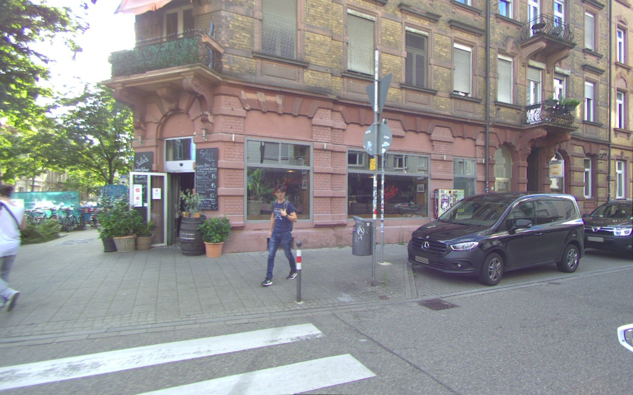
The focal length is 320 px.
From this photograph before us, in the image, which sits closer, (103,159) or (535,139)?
(535,139)

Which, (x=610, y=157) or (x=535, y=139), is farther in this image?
(x=610, y=157)

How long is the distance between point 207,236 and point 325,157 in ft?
13.5

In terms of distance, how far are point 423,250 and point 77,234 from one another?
12.4 meters

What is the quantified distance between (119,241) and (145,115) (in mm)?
3517

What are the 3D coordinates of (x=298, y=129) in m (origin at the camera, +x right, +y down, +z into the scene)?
(-0.61, -2.02, 9.68)

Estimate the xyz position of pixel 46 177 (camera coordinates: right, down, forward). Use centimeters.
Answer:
(-5162, -408, 6148)

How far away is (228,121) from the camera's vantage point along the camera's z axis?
28.8ft

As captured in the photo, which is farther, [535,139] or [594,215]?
[535,139]

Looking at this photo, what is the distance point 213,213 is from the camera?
26.2 feet

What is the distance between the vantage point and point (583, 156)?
57.0 feet

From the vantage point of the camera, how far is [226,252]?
27.3ft

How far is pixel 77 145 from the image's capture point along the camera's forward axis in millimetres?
31702

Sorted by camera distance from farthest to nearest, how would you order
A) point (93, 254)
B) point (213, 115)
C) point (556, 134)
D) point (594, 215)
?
1. point (556, 134)
2. point (594, 215)
3. point (213, 115)
4. point (93, 254)

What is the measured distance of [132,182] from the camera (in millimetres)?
9018

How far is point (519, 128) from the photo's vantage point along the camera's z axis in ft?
45.8

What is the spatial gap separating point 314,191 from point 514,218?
206 inches

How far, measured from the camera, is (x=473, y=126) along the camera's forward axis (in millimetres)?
12978

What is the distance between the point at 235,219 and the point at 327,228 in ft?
9.20

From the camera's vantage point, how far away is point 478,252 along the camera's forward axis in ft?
20.4

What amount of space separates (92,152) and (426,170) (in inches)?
1431

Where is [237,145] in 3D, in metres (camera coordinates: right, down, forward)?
(-2.22, -1.42, 8.85)

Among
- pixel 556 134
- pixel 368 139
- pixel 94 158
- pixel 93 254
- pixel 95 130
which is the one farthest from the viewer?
pixel 94 158
